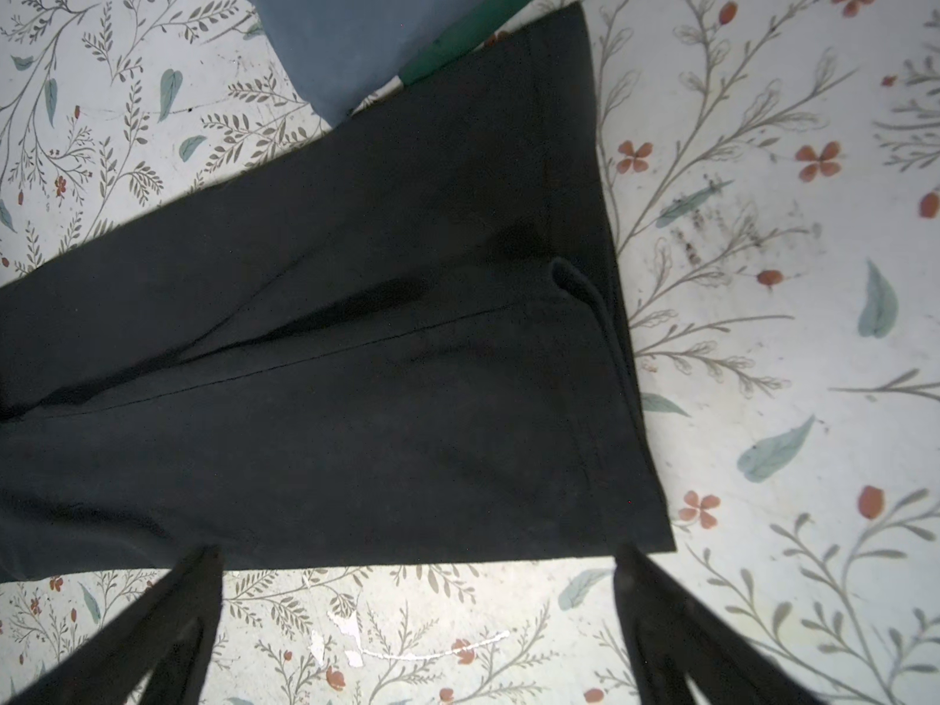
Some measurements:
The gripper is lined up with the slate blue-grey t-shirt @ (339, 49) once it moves 31mm left and 116mm up.
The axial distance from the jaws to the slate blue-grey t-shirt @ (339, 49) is 140mm.
